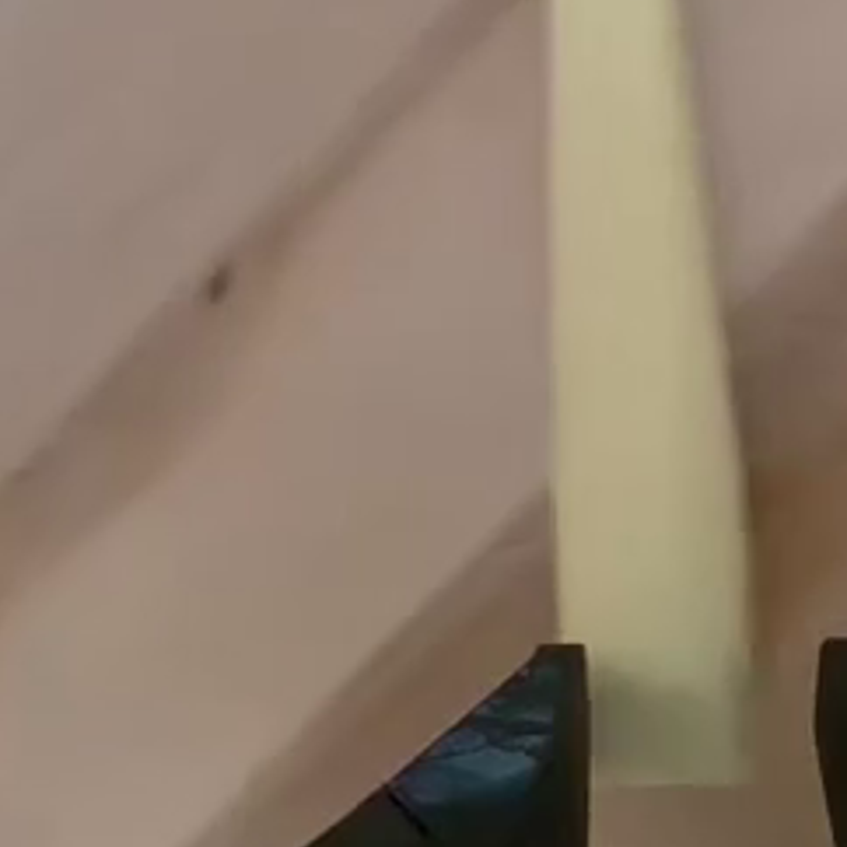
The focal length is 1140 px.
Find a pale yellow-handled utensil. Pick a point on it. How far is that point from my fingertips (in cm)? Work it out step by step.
Where the fingertips would meet: pixel (696, 700), depth ≈ 11.0 cm
Pale yellow-handled utensil: pixel (656, 572), depth ≈ 12.2 cm
Forward = object depth − fingertip depth = 12.2 − 11.0 = 1.2 cm
Right of the fingertips ≈ -0.3 cm
Down from the fingertips ≈ -1.2 cm
Distance = √(forward² + right² + down²) = √(1.2² + (-0.3)² + (-1.2)²) = 1.7 cm
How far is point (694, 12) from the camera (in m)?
0.126
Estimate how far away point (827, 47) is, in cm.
12.3
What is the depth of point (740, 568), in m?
0.122
